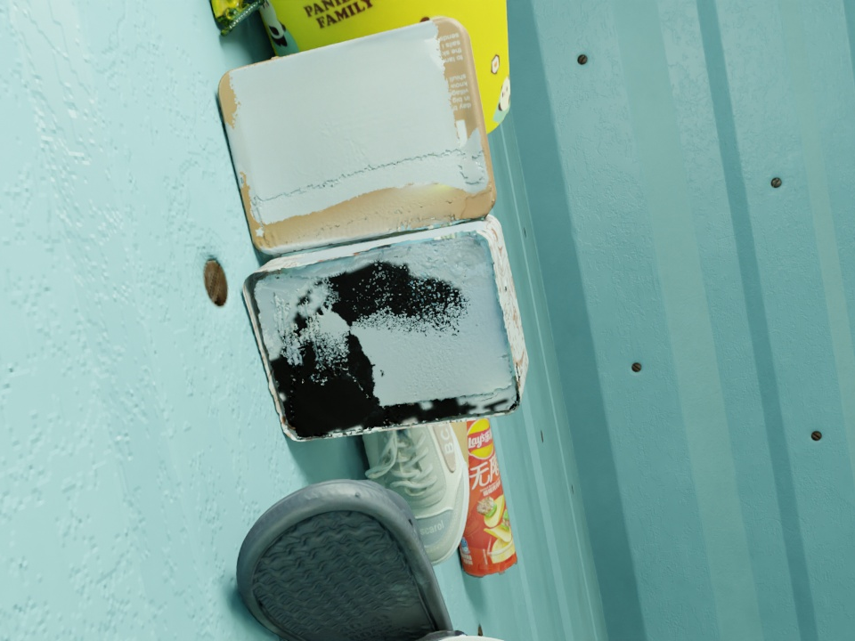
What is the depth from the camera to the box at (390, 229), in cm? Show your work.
Edge pixels: (331, 45), (401, 429)
Physical span parallel to the image plane ≈ 26.9 cm
Span in the image = √((401 − 331)² + (429 − 45)²) = 390 px
Focal length ≈ 820 px
Distance = focal length × physical span ÷ span in the image = 820 × 26.9 ÷ 390 = 56.6 cm
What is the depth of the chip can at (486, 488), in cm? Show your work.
Edge pixels: (466, 421), (498, 573)
Physical span parallel to the image plane ≈ 18.8 cm
Span in the image = √((498 − 466)² + (573 − 421)²) = 155 px
Distance = focal length × physical span ÷ span in the image = 820 × 18.8 ÷ 155 = 99.5 cm
